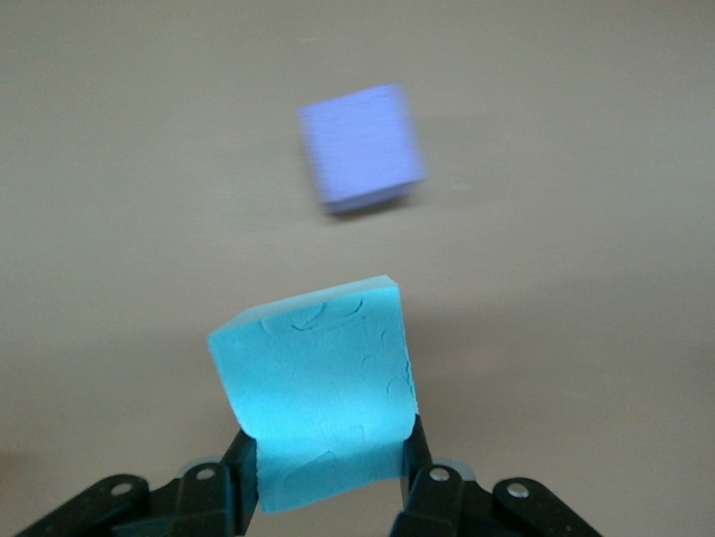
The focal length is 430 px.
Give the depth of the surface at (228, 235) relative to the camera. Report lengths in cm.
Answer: Its depth is about 30.5 centimeters.
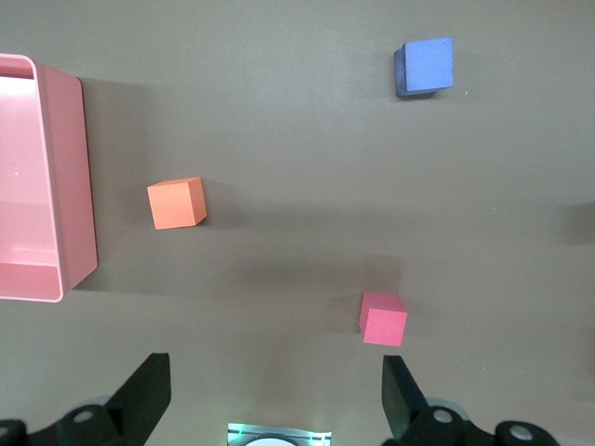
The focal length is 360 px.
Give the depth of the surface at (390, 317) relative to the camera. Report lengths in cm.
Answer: Its depth is about 53.9 centimeters.
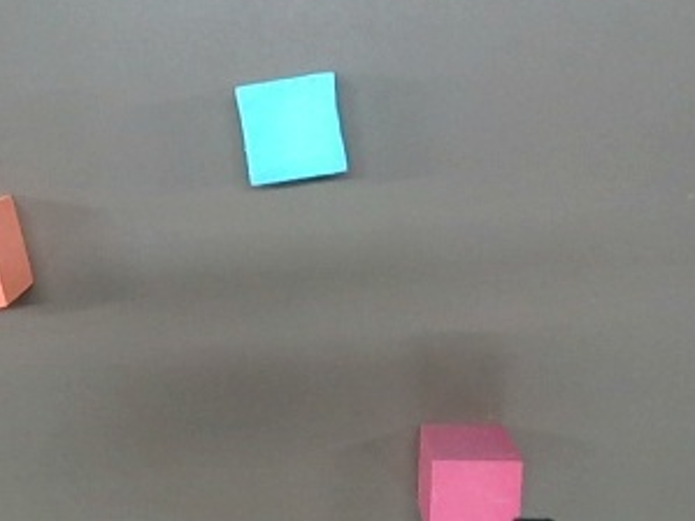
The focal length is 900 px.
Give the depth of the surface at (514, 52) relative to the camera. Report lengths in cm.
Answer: Its depth is about 58.6 centimeters.
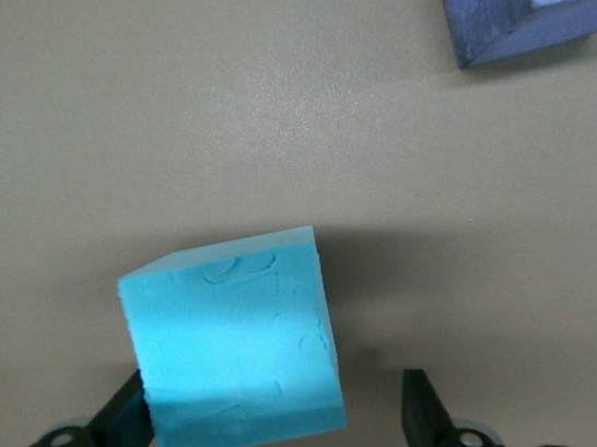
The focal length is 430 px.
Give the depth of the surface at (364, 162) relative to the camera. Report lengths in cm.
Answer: Its depth is about 17.8 centimeters.
